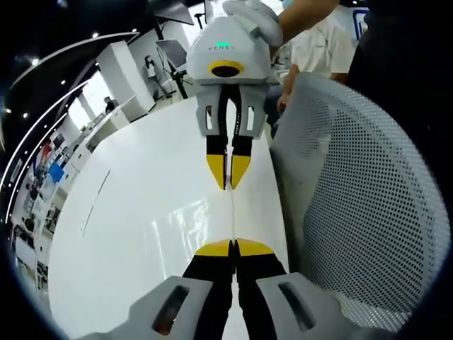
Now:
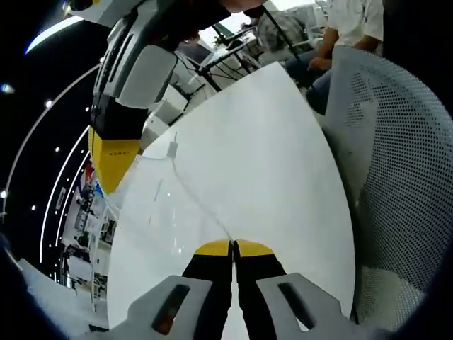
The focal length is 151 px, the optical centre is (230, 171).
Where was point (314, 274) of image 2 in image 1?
hidden
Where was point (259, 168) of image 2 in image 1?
[204, 177]
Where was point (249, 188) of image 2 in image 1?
[192, 194]
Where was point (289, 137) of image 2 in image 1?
hidden
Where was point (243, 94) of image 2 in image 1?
hidden
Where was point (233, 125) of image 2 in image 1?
[189, 133]
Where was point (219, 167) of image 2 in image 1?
[167, 170]
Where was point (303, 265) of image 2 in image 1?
hidden
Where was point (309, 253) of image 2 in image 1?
hidden
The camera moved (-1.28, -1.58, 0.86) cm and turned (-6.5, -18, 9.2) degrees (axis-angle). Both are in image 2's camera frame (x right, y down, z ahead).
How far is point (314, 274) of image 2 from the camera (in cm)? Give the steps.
In image 1: hidden, so can't triangulate
Estimated depth: about 13.5 cm
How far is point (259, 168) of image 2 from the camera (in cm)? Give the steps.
In image 1: (204, 177)
Lens distortion: small
Without the rotation = (204, 177) rotated by (6.5, 18, -9.2) degrees = (252, 160)
Disparity in y = 160 - 168 = -8 px, too small to triangulate
Estimated depth: about 27.3 cm
